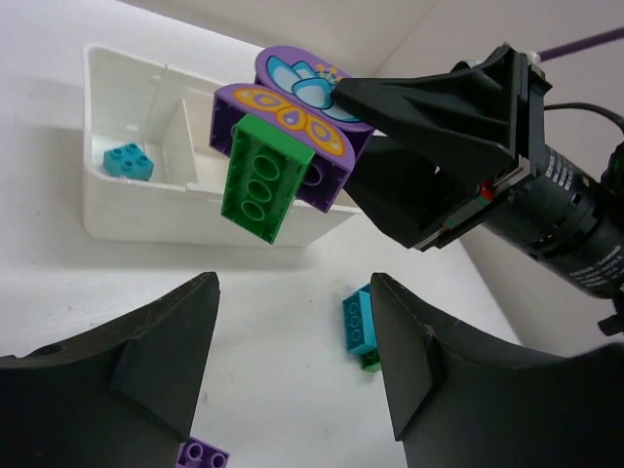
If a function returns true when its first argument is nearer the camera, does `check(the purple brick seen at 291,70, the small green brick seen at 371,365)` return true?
yes
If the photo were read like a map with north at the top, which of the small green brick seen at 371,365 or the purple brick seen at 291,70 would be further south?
the small green brick
